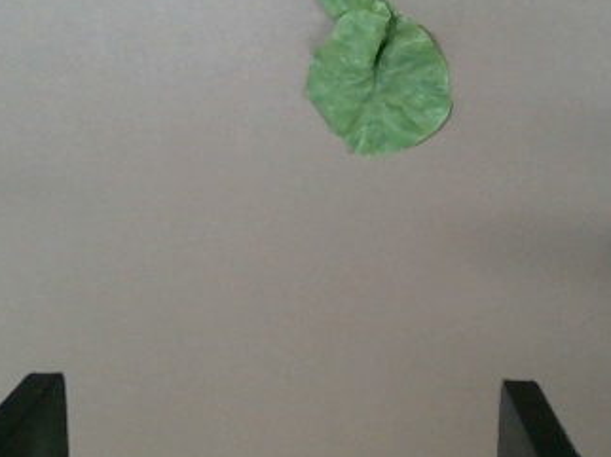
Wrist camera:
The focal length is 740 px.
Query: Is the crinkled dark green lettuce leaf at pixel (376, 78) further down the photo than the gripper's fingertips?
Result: No.
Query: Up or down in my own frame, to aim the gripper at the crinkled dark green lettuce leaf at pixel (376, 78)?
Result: Up.
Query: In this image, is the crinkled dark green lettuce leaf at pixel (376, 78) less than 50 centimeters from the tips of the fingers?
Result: Yes.
